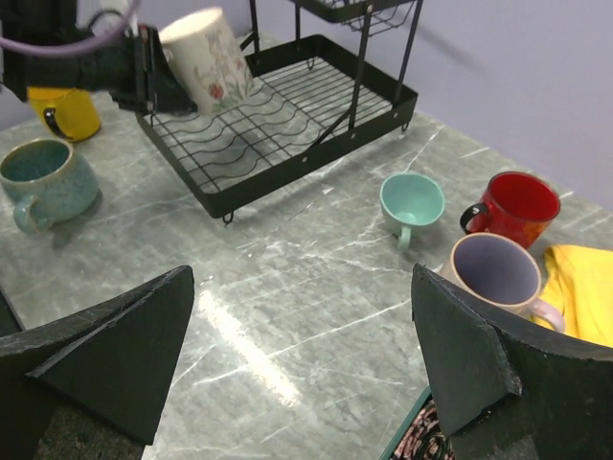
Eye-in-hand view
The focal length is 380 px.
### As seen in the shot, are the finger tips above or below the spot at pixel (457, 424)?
Above.

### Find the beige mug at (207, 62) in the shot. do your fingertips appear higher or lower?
Lower.

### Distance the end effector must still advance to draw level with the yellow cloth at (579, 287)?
154 millimetres.

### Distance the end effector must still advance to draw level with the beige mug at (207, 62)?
399 millimetres.

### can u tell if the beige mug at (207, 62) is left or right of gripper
Left.

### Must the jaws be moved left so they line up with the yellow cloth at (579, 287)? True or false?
False.

